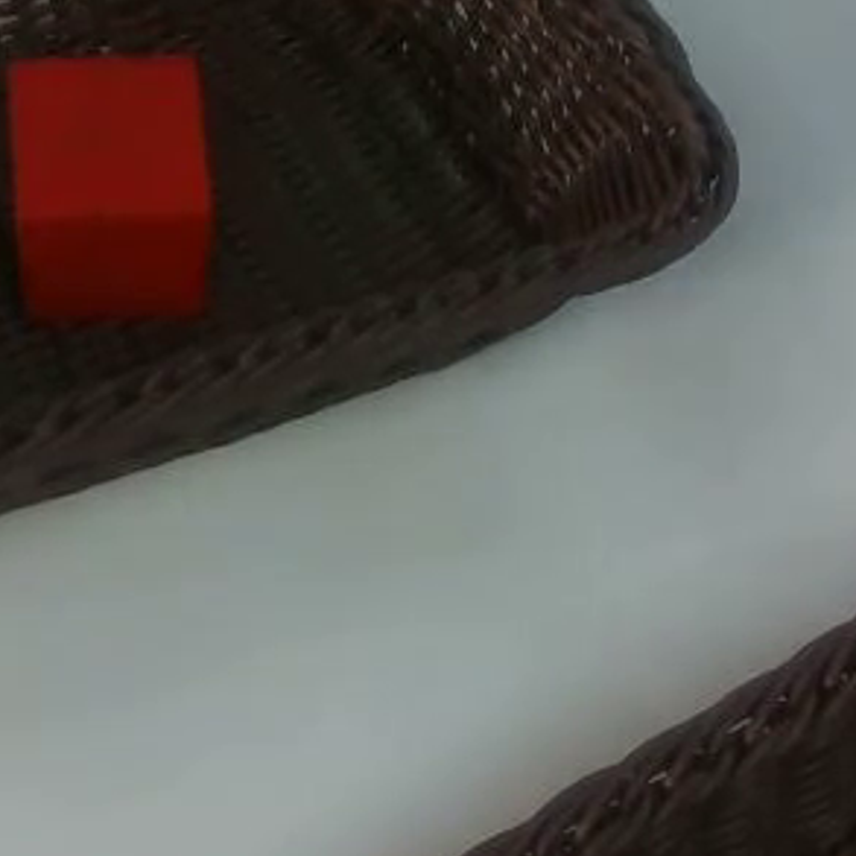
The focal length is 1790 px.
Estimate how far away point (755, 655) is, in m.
0.470
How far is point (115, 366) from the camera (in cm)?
48.4
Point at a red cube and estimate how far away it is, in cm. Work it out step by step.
Position in the image: (115, 182)
Edge pixels: (105, 58), (118, 315)
Apparent size = √((118 - 105)² + (315 - 58)²) = 257 px
Real size ≈ 6.7 cm
Distance = focal length · real size / apparent size = 1790 · 6.7 / 257 = 46.7 cm
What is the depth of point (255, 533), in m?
0.480
